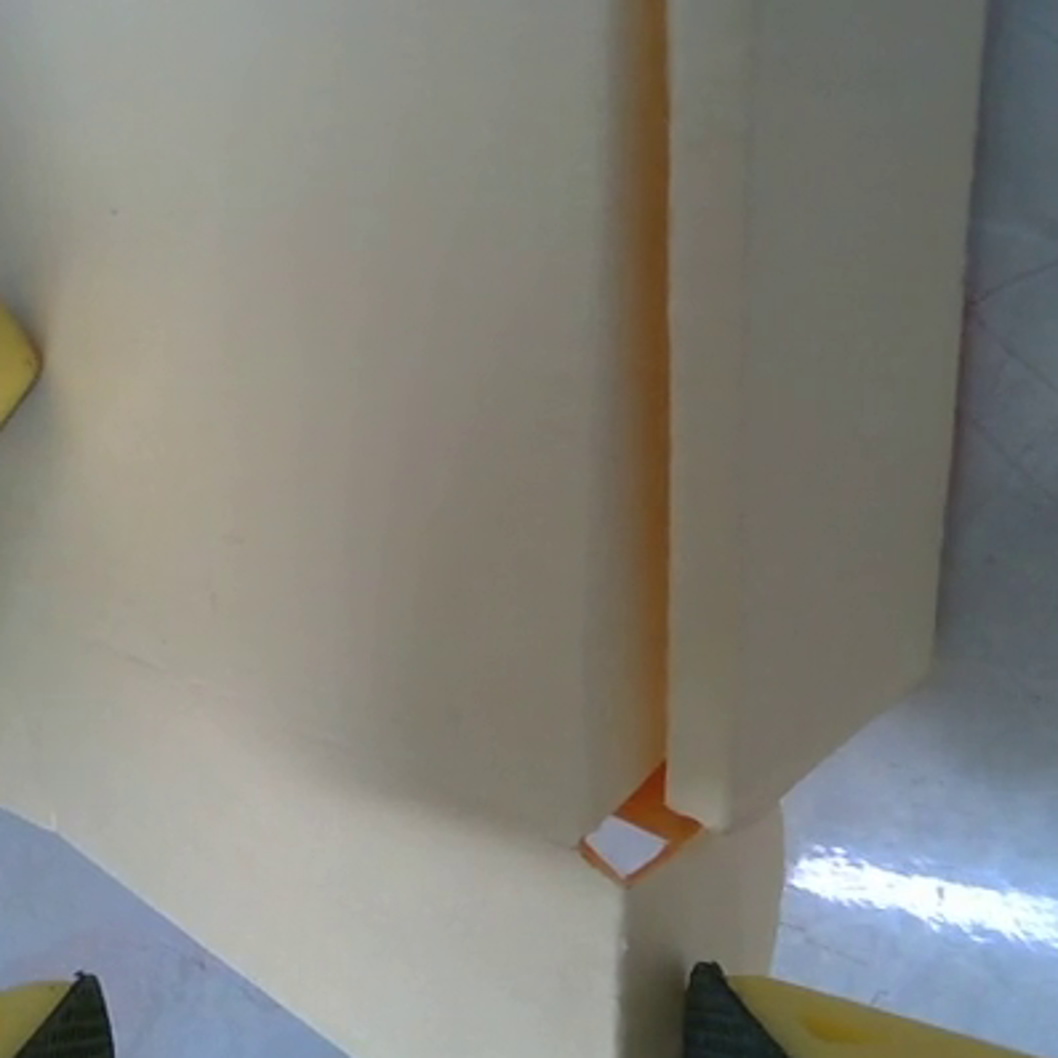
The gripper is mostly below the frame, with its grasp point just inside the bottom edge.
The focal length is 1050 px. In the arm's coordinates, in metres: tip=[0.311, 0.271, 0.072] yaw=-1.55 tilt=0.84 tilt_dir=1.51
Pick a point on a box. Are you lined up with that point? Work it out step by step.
Box: at (337, 478)
Where the gripper would land, going straight down: (474, 978)
Error right in the picture ≈ -0.019 m
Error up in the picture ≈ 0.044 m
Picture right, in the arm's axes = (cos(yaw), sin(yaw)) = (cos(-1.55), sin(-1.55)) = (0.021, -1.000)
Picture up, in the arm's axes = (-sin(yaw), cos(yaw)) = (1.000, 0.021)
Move = error right · picture right + error up · picture up = -0.019 · (0.021, -1.000) + 0.044 · (1.000, 0.021) = (0.044, 0.020) m
Target = tip + move = (0.311, 0.271) + (0.044, 0.020) = (0.355, 0.291) m
Distance to move = √(0.044² + 0.020²) = 0.048 m
Lined up (within 0.02 m)? 0.048 ≥ 0.02, so no
